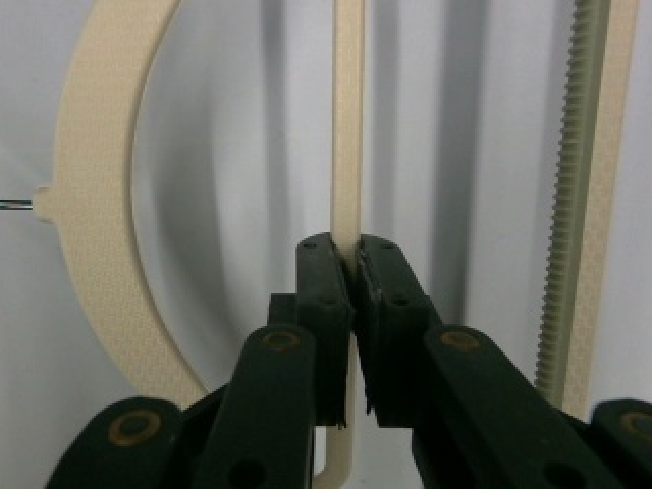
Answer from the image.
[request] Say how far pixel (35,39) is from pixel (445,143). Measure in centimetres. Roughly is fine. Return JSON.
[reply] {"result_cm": 13}
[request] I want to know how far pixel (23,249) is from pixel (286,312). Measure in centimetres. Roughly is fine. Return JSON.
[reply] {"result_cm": 11}
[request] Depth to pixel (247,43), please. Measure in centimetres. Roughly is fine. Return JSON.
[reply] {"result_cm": 13}
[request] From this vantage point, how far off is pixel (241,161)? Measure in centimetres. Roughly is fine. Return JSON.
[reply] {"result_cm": 13}
